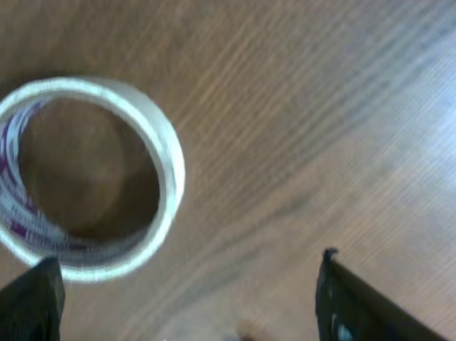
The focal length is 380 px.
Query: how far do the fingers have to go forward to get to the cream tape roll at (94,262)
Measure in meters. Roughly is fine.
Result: 0.06 m.
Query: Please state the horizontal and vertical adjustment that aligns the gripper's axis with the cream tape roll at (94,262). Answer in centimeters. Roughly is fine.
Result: Left 4 cm, then down 5 cm.
